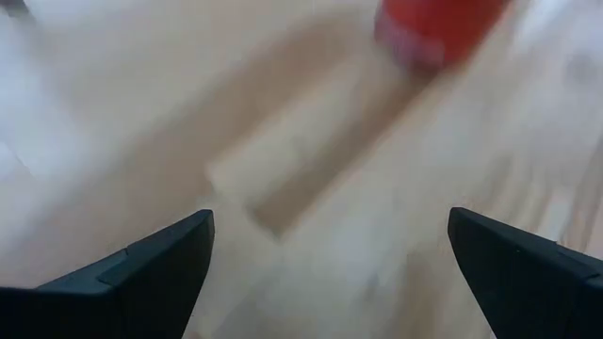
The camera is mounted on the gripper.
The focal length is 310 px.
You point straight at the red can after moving fifty-seven millimetres to the right and seventy millimetres up.
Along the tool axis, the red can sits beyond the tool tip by seventy-eight millimetres.
